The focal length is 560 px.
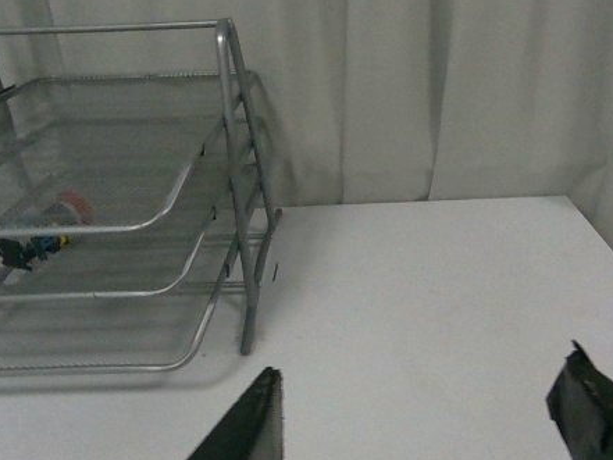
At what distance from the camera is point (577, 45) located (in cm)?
64.1

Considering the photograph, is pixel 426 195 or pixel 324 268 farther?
pixel 426 195

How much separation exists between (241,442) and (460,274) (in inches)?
22.18

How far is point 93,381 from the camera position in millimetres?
499

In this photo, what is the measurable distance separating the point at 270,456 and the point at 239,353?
0.44 m

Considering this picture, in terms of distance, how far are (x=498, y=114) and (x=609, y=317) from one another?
0.29 metres

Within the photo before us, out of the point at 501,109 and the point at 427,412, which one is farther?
the point at 501,109

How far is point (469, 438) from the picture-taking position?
0.41 metres

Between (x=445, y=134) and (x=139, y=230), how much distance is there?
17.42 inches

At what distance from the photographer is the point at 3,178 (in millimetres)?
590

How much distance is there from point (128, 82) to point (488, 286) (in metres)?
0.47

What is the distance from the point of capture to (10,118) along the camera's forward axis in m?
0.70

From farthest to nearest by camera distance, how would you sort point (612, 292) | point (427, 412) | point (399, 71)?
point (399, 71), point (612, 292), point (427, 412)

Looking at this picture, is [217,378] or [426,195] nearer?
[217,378]

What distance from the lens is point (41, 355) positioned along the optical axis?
537mm

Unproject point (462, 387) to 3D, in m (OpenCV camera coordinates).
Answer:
(0.134, 0.135, 0.463)

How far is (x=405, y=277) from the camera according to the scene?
614 mm

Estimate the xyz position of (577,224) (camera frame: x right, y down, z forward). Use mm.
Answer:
(351, -7, 691)

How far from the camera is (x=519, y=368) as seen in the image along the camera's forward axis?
476mm

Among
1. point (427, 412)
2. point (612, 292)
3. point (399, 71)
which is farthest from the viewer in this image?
point (399, 71)

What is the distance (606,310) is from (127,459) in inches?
18.35

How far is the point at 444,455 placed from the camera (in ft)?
1.32

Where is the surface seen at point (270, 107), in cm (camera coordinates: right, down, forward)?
(-4.4, -15.3, 70.4)
